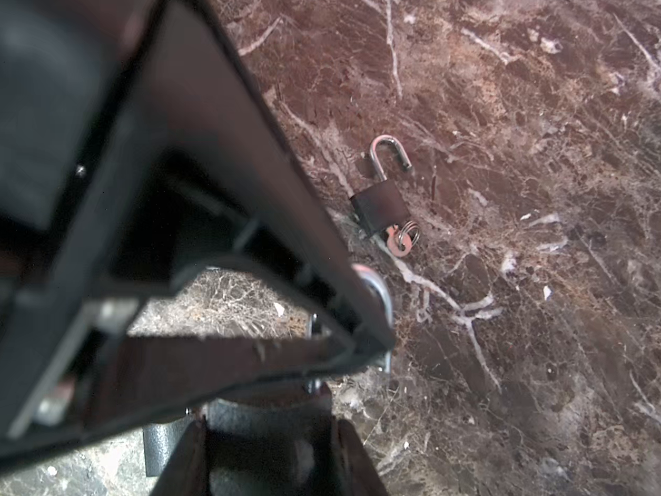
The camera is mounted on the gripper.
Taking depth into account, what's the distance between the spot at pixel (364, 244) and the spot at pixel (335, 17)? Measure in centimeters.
About 16.4 cm apart.
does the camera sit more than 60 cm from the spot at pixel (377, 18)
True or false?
false
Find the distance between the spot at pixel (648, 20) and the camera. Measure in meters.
0.327 m.
